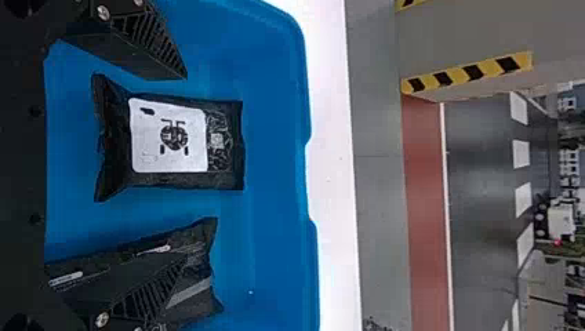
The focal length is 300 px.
[request] Which is more close to camera, point [243, 123] or point [94, 109]? Reply in plain English.
[reply] Looking at point [243, 123] and point [94, 109], what sits nearer the lens is point [94, 109].
[request] What distance is point [420, 242] from the camera at, in cm? Reply in plain English.
[reply] The depth of point [420, 242] is 246.5 centimeters.
[request] is point [284, 181] behind point [153, 175] depth-wise
[reply] Yes.
[request] What is the distance between the camera and point [140, 130], in cm? Reply in plain English.
[reply] The estimated depth of point [140, 130] from the camera is 23.6 centimeters.
[request] Compute the depth of point [80, 120] in camera coordinates. Report lengths in cm. Reply in plain English.
[reply] Relative to the camera, point [80, 120] sits at a depth of 22.5 centimeters.
[request] how far point [243, 123] from point [94, 109]
Report lengths in cm. Reply in plain English.
[reply] Going straight from point [243, 123] to point [94, 109] covers 14.0 centimeters.
